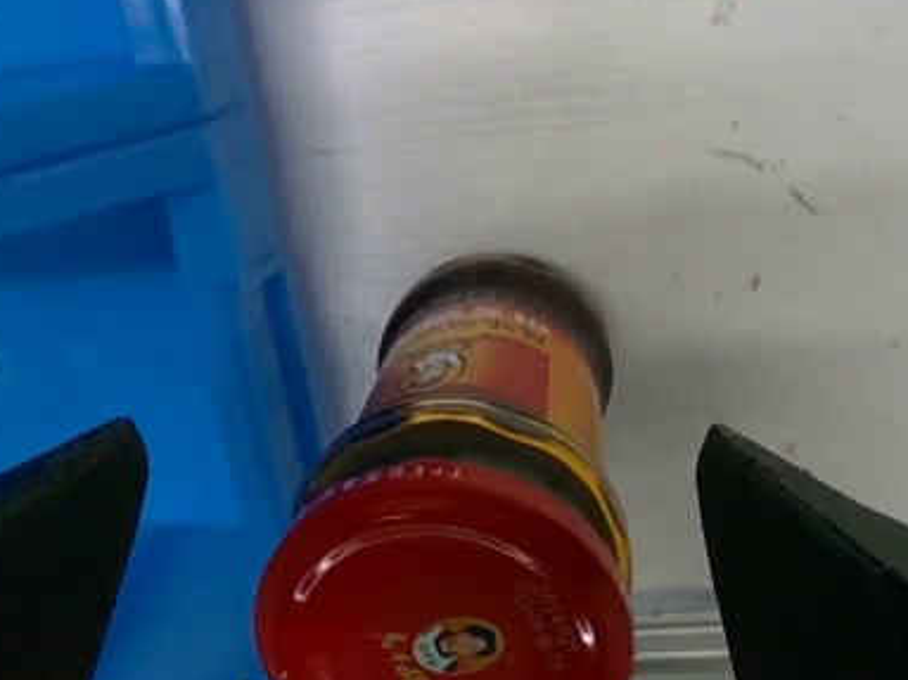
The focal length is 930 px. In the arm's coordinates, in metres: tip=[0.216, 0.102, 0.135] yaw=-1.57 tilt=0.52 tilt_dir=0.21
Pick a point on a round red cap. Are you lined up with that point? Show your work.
Round red cap: pixel (444, 612)
Going straight down, the gripper lands at: (422, 437)
Gap right in the image ≈ 0.006 m
Gap up in the image ≈ -0.027 m
Image right, in the arm's axes = (cos(yaw), sin(yaw)) = (cos(-1.57), sin(-1.57)) = (0.001, -1.000)
Image up, in the arm's axes = (-sin(yaw), cos(yaw)) = (1.000, 0.001)
Move = gap right × image right + gap up × image up = 0.006 × (0.001, -1.000) + (-0.027) × (1.000, 0.001) = (-0.027, -0.006) m
Goal = tip + move = (0.216, 0.102) + (-0.027, -0.006) = (0.189, 0.096) m
Length of the move = √((-0.027)² + (-0.006)²) = 0.028 m
Lined up (within 0.02 m)? 0.028 ≥ 0.02, so no
